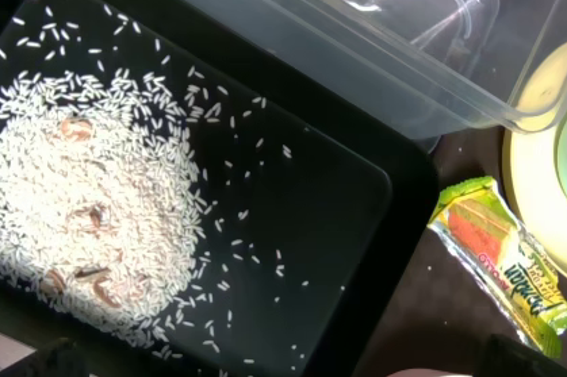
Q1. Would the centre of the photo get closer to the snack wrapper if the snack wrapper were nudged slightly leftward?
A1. Yes

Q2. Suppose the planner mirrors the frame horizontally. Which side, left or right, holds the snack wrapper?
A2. Left

